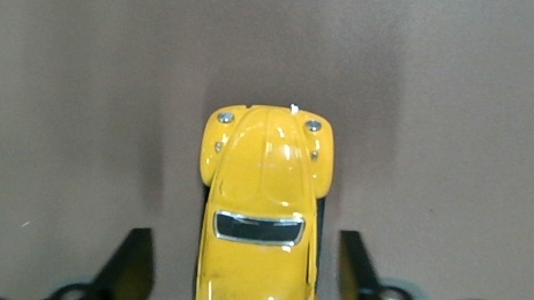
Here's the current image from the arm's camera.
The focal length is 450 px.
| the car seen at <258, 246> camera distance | 5.7 in |
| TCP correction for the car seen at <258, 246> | right 0.2 in, up 0.4 in |
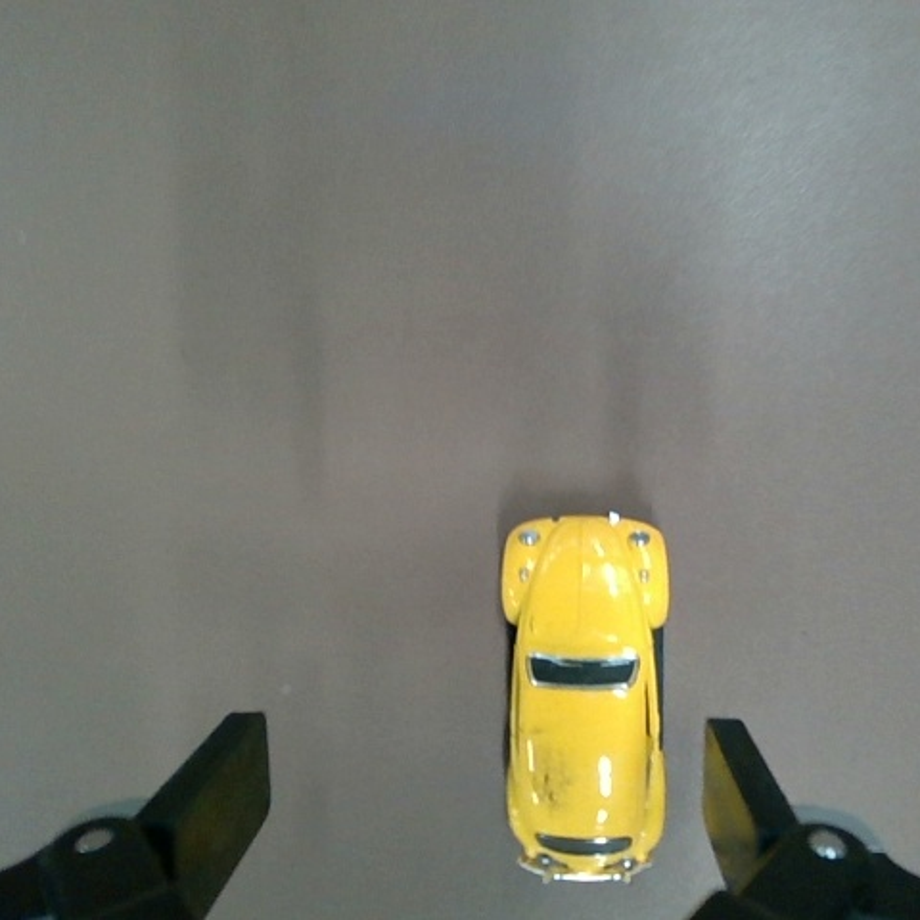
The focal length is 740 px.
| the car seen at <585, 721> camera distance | 7.6 in |
